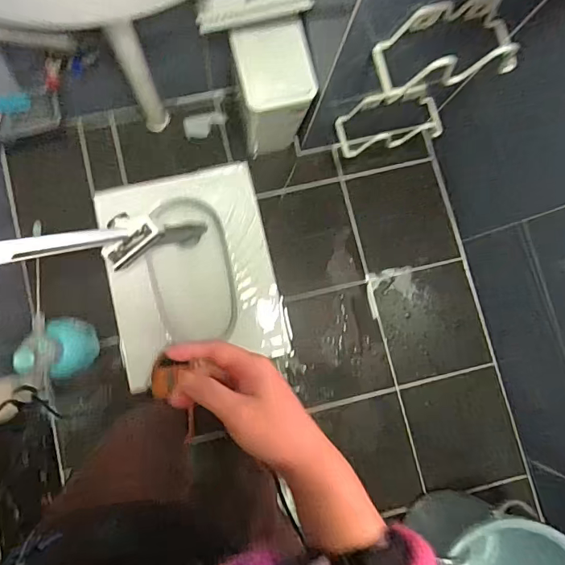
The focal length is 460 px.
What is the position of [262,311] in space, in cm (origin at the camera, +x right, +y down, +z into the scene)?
(-5.6, 7.7, 126.3)

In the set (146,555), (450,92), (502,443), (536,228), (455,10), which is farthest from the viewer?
(502,443)

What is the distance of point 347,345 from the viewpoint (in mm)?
1269

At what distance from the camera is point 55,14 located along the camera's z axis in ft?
2.383

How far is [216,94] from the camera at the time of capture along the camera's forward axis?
4.093 ft

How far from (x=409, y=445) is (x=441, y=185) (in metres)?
0.712

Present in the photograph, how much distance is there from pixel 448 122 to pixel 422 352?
61.2cm

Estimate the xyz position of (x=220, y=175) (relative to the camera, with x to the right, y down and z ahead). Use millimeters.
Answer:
(-175, -302, 1266)

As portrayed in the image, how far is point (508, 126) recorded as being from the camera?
1.009 m

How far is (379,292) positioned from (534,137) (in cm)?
52.6

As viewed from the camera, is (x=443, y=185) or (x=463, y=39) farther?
(x=443, y=185)

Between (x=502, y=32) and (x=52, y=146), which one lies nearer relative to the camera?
(x=502, y=32)

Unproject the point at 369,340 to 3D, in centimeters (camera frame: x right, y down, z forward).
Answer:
(23.5, 15.4, 127.1)

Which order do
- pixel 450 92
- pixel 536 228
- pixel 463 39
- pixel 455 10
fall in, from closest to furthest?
pixel 455 10 → pixel 463 39 → pixel 536 228 → pixel 450 92

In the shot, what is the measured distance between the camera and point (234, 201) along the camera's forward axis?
1.270 meters

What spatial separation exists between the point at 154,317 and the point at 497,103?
977 millimetres

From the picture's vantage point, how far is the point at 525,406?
3.960ft

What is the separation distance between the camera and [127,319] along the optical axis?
1201mm

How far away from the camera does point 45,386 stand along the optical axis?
93.0 centimetres

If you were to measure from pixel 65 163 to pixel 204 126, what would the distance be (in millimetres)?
426

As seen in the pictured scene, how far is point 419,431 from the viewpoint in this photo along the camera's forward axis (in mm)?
1257

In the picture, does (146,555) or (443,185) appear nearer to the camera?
(146,555)

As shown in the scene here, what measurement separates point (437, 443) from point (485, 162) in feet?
2.391
